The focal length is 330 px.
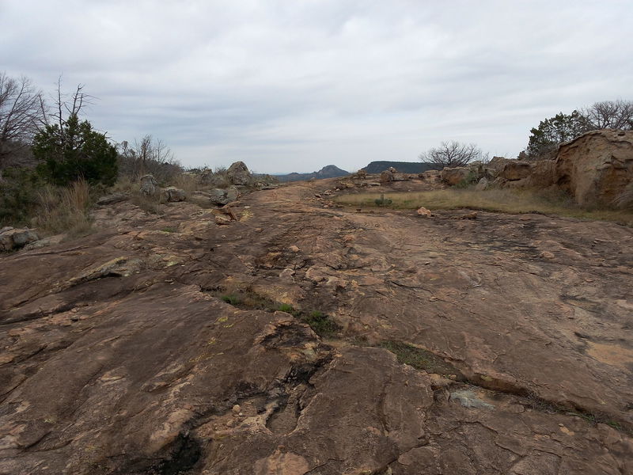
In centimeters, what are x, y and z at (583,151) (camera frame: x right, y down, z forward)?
(695, -224, 864)

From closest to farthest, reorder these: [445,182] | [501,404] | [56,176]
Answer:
1. [501,404]
2. [56,176]
3. [445,182]

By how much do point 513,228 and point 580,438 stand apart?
5018 millimetres

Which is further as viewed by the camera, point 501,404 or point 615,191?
point 615,191

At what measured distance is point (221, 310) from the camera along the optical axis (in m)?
3.16

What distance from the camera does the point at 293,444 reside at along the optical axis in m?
1.79

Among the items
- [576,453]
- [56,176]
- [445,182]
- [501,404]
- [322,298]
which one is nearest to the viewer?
[576,453]

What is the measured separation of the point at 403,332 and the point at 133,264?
11.1 feet

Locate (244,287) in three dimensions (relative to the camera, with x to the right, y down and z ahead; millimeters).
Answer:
(-843, 585, 3861)

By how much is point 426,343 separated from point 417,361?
27 centimetres

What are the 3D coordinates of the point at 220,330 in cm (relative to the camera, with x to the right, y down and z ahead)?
(-82, 79, 283)

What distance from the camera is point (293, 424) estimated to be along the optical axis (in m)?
1.96

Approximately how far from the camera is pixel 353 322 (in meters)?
3.17

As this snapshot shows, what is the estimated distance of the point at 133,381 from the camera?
2.26 m

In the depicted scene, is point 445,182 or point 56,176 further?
point 445,182

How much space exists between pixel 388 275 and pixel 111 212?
7.63 meters

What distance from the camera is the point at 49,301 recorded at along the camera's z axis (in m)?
3.43

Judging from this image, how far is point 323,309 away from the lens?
11.2ft

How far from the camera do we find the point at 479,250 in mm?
5066

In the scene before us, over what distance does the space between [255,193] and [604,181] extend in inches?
391

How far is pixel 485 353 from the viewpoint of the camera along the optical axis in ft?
8.73

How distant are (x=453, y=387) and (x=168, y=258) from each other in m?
3.77

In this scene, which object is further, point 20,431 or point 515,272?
point 515,272
